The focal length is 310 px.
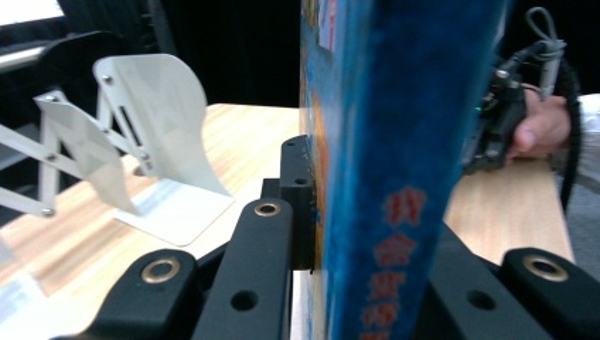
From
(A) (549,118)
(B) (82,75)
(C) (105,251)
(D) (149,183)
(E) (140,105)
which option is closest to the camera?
(A) (549,118)

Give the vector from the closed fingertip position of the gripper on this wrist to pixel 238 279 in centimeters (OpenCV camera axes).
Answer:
(-1.6, 2.5, -5.2)

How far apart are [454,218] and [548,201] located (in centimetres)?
9.7

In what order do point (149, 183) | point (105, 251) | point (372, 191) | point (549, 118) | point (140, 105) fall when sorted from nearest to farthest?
point (372, 191) < point (549, 118) < point (105, 251) < point (140, 105) < point (149, 183)

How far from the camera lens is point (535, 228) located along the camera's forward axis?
281mm

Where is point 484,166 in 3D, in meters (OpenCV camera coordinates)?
(0.161, -0.003, 0.267)

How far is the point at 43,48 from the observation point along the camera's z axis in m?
1.460

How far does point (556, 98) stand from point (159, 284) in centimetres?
36.4

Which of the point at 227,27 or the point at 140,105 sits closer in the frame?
the point at 140,105

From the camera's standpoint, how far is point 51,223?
1.272ft

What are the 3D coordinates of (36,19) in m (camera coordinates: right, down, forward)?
(-1.540, -0.881, 1.781)

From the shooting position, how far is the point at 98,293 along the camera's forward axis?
0.283 metres

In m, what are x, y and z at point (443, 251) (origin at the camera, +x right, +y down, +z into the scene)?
(0.030, 0.017, 0.064)

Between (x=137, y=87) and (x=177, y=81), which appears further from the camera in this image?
(x=137, y=87)

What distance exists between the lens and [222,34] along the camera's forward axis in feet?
3.764

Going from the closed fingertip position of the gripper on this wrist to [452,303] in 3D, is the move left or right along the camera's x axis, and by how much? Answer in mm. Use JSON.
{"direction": "right", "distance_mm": 21}

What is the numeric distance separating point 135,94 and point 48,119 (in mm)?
90

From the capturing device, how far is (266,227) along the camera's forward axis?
7.1 cm

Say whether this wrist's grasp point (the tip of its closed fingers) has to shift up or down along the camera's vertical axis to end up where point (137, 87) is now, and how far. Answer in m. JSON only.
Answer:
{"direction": "up", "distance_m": 0.092}

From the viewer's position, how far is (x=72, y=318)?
0.265 meters

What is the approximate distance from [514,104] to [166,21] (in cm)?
144.4

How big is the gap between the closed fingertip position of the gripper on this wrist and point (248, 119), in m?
0.488

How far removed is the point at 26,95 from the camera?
1.670 m

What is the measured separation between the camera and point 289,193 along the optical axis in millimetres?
87

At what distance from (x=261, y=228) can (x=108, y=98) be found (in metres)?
0.382

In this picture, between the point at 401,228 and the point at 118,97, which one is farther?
the point at 118,97

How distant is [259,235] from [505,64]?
27.6cm
